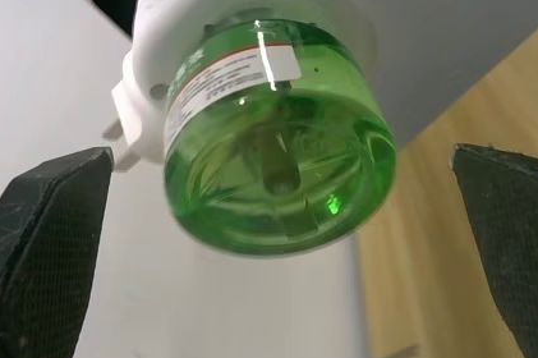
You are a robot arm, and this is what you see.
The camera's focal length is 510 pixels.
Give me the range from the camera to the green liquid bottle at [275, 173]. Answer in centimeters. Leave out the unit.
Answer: 10.3
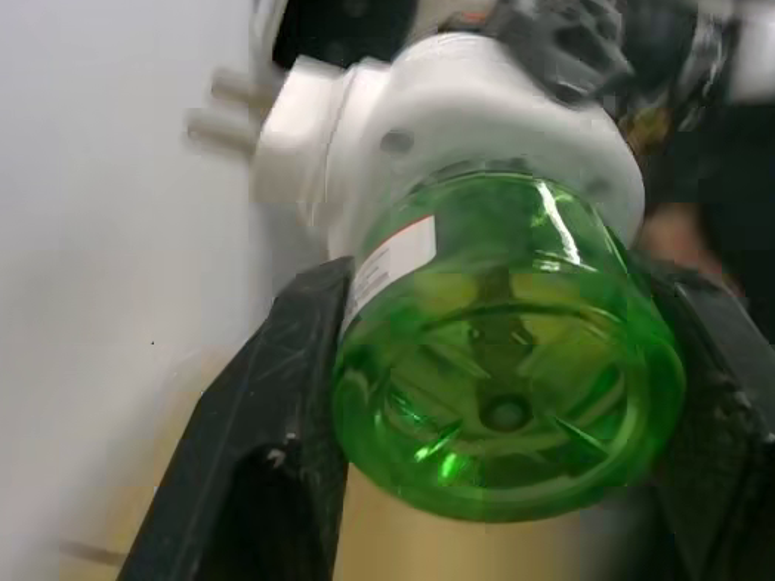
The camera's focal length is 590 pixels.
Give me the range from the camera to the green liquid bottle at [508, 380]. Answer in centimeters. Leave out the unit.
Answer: 7.0
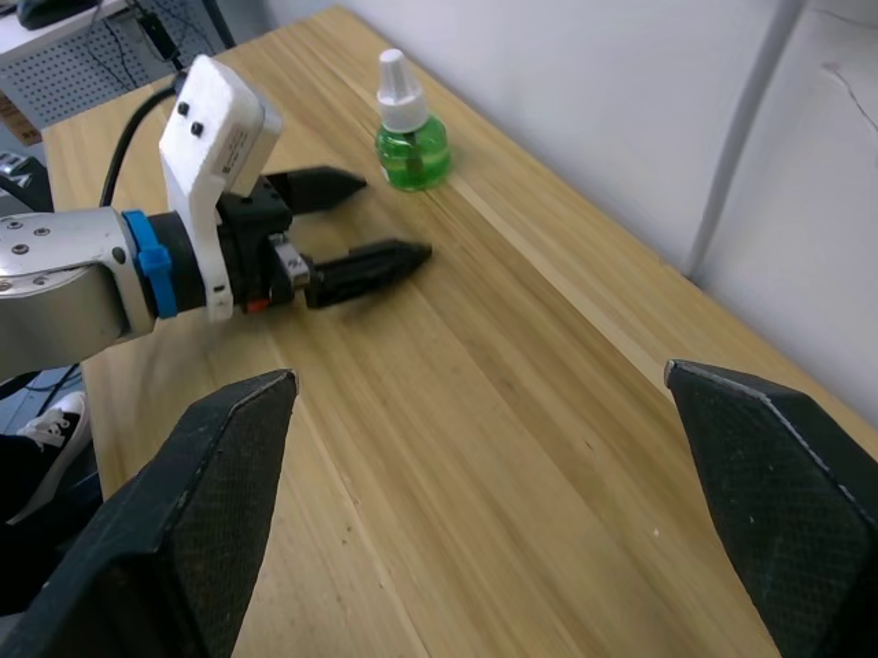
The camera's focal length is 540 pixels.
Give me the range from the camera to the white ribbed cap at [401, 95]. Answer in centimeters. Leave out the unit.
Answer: 31.3
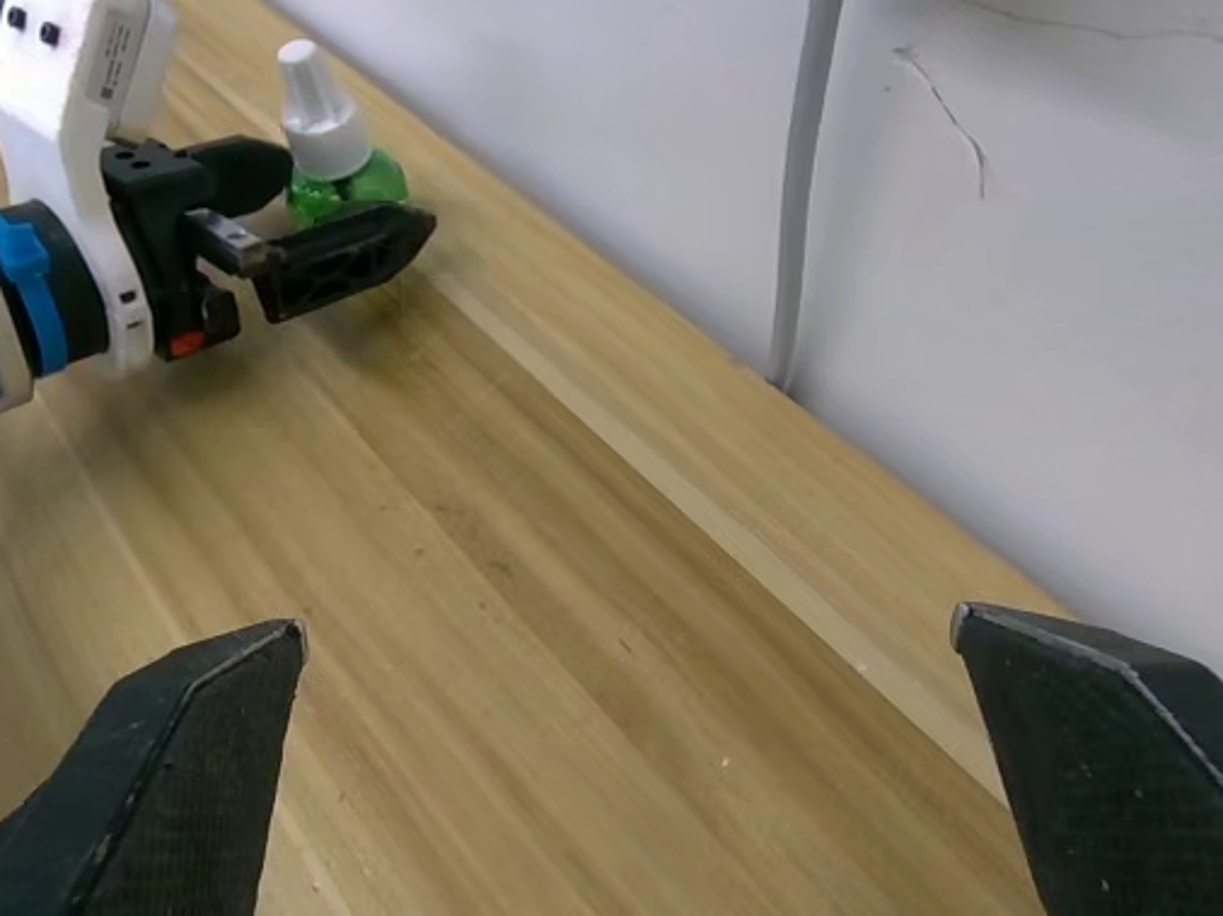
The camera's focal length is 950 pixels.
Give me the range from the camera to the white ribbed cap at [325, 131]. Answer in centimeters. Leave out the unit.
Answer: 34.8
